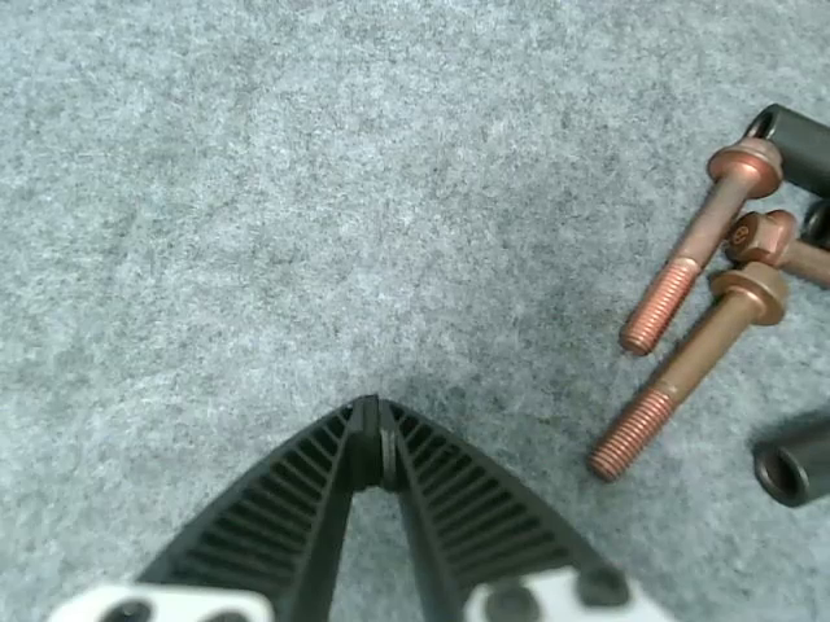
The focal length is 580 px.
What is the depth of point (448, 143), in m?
0.179
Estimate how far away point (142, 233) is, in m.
0.161
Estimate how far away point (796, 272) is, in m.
0.169
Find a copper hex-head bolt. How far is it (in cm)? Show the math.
Location: (754, 292)
Endpoints: (598, 444), (777, 271)
Size in the image = sqrt((777 - 598)**2 + (444 - 271)**2) = 249 px
Actual size ~ 7.0 cm
Distance = focal length * actual size / size in the image = 580 * 7.0 / 249 = 16.3 cm
